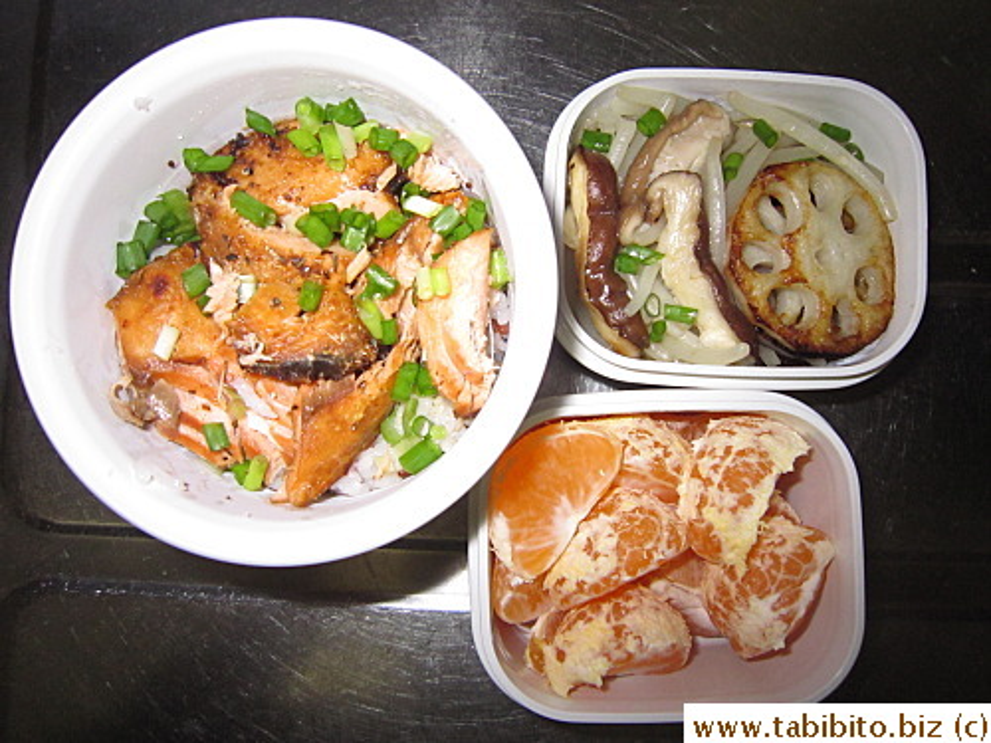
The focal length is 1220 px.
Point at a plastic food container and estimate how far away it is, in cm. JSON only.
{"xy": [141, 169], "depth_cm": 26.7}
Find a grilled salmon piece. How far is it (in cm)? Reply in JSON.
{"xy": [460, 325], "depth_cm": 26.1}
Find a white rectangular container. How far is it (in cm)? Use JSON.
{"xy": [710, 658], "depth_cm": 35.1}
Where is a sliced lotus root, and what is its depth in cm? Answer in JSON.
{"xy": [813, 260], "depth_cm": 34.9}
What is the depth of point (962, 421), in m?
0.384
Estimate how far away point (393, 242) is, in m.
0.272
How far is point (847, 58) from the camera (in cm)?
38.8
